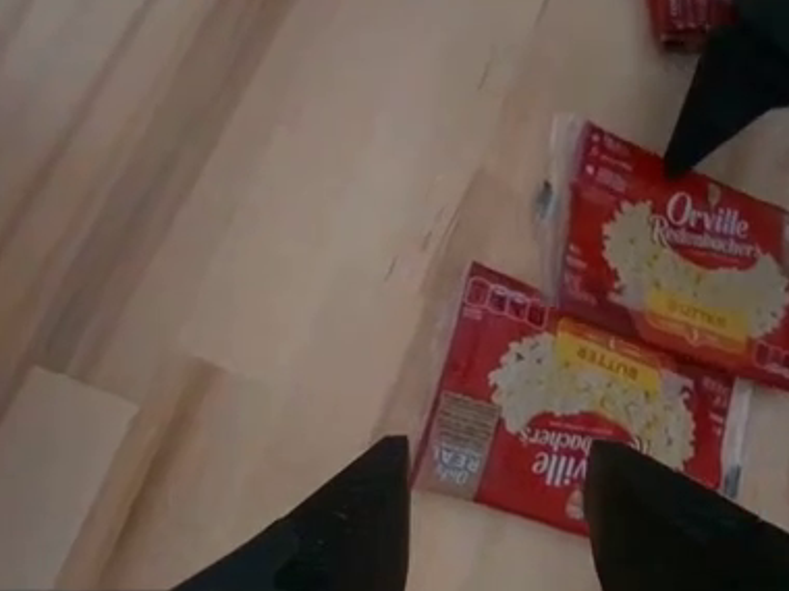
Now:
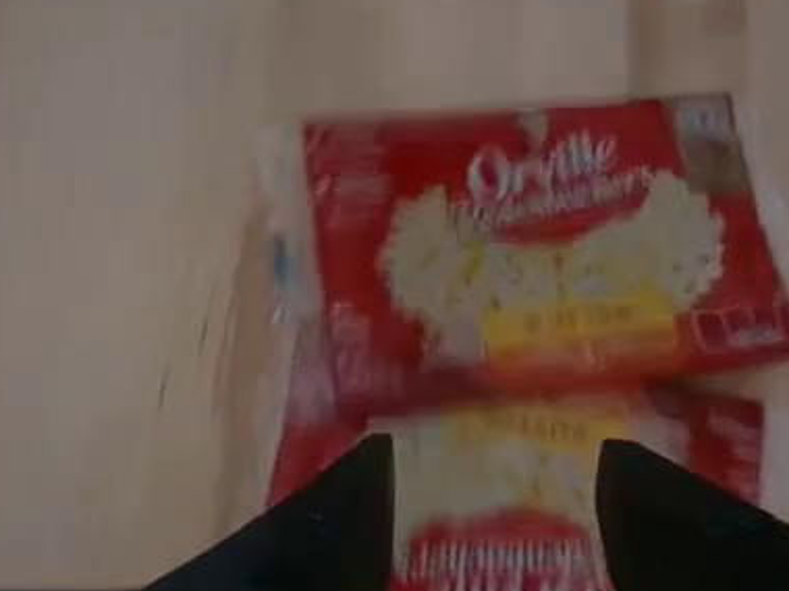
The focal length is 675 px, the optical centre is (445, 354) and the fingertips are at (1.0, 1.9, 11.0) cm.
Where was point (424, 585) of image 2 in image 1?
[535, 446]
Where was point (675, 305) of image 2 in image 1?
[750, 332]
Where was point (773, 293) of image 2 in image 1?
out of view
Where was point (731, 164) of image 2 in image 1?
out of view
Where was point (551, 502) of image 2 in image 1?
[610, 413]
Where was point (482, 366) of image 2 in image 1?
[638, 315]
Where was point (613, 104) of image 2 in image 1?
[758, 203]
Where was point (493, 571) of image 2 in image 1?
[574, 449]
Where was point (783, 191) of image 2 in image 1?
out of view
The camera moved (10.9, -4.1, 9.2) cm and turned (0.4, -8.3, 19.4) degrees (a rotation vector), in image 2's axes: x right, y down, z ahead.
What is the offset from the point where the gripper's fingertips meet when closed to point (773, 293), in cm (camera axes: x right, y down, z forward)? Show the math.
Same point in image 1: out of view, so can't triangulate
Depth by eye ≈ 23.8 cm
Right of the camera = (x − centre x) × depth / focal length = (773 − 445) × 23.8 / 675 = 11.6 cm
Down from the camera = (y − centre y) × depth / focal length = (293 − 354) × 23.8 / 675 = -2.2 cm
From the fingertips = (right, down, depth) − fingertips = (11.6, -2.2, 23.8) − (1.0, 1.9, 11.0) = (10.6, -4.1, 12.8) cm
Is that point where the fingertips would close? no
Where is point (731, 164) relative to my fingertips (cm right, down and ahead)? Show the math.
Same point in image 1: out of view, so can't triangulate
Depth by eye ≈ 24.8 cm
Right of the camera ≈ 10.6 cm
Down from the camera ≈ -7.1 cm
From the fingertips = (right, down, depth) − fingertips = (10.6, -7.1, 24.8) − (1.0, 1.9, 11.0) = (9.6, -9.0, 13.8) cm
Is that point where the fingertips would close? no
